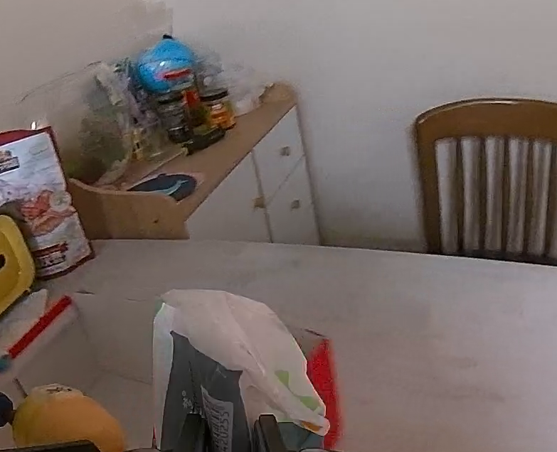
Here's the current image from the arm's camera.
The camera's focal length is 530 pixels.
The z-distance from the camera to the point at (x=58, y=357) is 19.1 in.
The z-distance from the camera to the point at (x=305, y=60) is 48.4 in.
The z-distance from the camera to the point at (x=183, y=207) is 32.6 in.
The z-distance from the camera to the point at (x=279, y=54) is 48.9 in.
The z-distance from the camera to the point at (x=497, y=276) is 22.9 in.
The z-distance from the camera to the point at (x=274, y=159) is 45.1 in.
